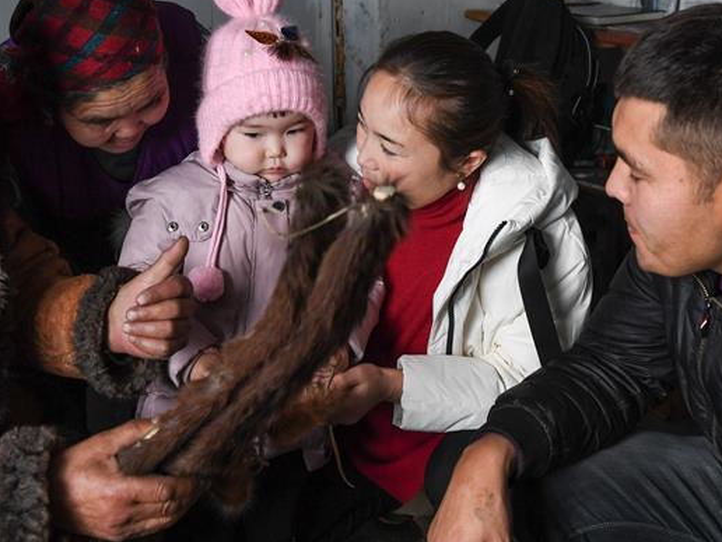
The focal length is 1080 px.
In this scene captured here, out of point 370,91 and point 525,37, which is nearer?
point 370,91

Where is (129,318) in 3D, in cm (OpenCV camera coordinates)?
(-42, 9, 193)

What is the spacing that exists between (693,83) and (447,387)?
83cm

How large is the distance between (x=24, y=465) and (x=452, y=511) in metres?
0.66

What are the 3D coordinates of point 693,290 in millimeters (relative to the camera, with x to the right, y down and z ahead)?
(549, 33, 1806)

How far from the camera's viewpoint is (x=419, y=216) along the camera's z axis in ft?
7.23

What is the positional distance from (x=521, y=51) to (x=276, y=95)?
2224mm

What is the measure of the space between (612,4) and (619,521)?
325 centimetres

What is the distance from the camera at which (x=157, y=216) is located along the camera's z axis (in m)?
2.14

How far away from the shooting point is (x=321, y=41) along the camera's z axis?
461 centimetres

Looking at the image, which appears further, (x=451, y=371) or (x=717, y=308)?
(x=451, y=371)

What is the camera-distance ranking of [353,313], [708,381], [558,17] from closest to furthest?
[353,313] → [708,381] → [558,17]

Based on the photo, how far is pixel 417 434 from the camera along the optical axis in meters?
2.39

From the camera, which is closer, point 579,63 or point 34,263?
point 34,263

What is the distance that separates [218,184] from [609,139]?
2402 millimetres

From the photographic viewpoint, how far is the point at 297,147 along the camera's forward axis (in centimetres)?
210

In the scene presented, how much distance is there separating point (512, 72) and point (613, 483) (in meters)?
0.85

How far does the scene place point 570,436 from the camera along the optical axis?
1.92 meters

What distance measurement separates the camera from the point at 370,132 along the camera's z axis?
81.8 inches

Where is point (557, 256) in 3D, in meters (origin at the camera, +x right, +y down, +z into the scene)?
(0.41, -0.03, 2.28)

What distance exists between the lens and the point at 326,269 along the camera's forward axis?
1405mm

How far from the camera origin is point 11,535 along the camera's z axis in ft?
5.01

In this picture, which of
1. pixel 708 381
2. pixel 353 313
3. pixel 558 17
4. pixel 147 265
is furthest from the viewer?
pixel 558 17
